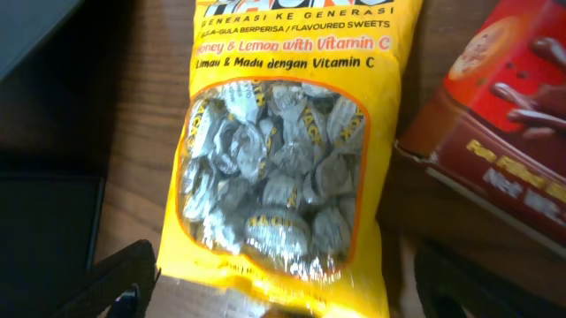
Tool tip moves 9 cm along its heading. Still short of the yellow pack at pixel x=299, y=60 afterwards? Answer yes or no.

No.

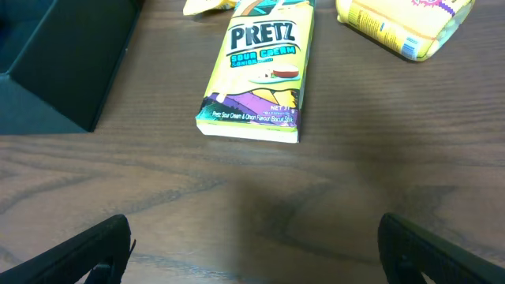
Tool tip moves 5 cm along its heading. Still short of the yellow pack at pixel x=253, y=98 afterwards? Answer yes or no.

Yes.

